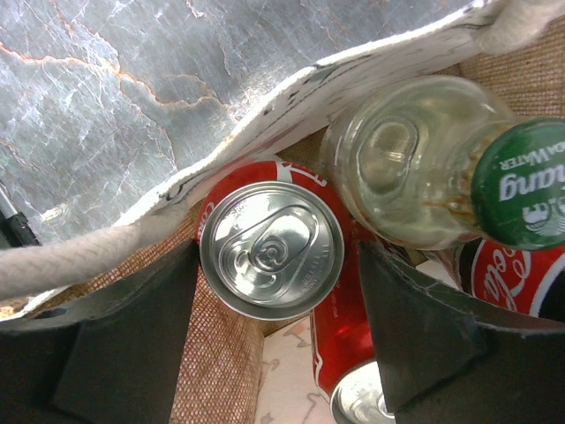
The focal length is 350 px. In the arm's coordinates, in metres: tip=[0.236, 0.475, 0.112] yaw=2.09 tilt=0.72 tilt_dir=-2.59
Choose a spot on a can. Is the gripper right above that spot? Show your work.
Can: at (269, 229)
Spot straight below the gripper: (278, 252)
Gap right in the picture ≈ -0.003 m
Gap up in the picture ≈ 0.013 m
Picture right, in the arm's axes = (cos(yaw), sin(yaw)) = (cos(2.09), sin(2.09)) = (-0.496, 0.868)
Picture up, in the arm's axes = (-sin(yaw), cos(yaw)) = (-0.868, -0.496)
Move = gap right × picture right + gap up × picture up = -0.003 × (-0.496, 0.868) + 0.013 × (-0.868, -0.496) = (-0.010, -0.009) m
New position = tip + move = (0.236, 0.475) + (-0.010, -0.009) = (0.226, 0.466) m
Distance to move = √((-0.010)² + (-0.009)²) = 0.013 m
Lined up (within 0.02 m)? 0.013 < 0.02, so yes
